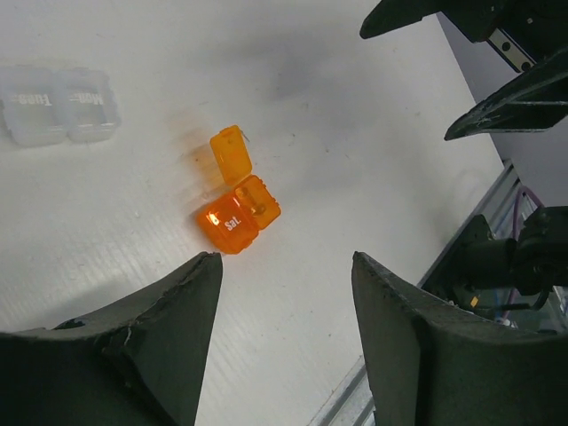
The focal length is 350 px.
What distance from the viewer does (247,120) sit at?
0.306m

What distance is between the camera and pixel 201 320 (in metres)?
0.116

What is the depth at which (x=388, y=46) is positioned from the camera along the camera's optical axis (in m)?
0.470

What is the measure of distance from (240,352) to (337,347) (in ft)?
0.327

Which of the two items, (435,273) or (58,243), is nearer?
(58,243)

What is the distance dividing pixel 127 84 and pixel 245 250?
15.0 cm

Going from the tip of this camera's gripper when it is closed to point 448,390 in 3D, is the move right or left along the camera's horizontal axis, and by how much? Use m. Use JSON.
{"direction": "right", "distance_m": 0.028}

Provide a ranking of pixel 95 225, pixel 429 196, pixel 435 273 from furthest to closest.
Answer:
pixel 429 196, pixel 435 273, pixel 95 225

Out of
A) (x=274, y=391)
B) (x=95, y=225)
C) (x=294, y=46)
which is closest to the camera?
(x=95, y=225)

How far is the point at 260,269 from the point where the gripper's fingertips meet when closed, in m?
0.138

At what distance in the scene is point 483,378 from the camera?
0.168 feet

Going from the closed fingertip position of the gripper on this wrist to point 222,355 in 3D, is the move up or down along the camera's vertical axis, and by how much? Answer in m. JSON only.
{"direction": "down", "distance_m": 0.082}

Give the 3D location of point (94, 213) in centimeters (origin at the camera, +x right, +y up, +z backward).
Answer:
(-12.1, 0.2, -22.0)

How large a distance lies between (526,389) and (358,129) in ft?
1.234

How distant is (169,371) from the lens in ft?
0.287

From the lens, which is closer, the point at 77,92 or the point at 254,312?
the point at 77,92

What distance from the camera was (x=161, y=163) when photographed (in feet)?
0.828

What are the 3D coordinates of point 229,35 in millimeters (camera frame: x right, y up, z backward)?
(-50, 164, -313)

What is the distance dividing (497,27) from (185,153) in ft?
0.786

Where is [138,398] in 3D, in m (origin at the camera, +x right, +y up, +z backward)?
(-0.030, -0.037, -0.071)

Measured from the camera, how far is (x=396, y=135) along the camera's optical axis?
0.437m

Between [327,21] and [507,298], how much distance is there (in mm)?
463

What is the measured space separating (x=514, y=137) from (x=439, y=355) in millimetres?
719

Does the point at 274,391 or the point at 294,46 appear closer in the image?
the point at 274,391

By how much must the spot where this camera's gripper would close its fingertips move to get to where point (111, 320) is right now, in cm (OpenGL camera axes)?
(-3.7, -0.4, 7.6)

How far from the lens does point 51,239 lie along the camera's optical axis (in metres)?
0.204

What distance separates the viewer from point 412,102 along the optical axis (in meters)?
0.477
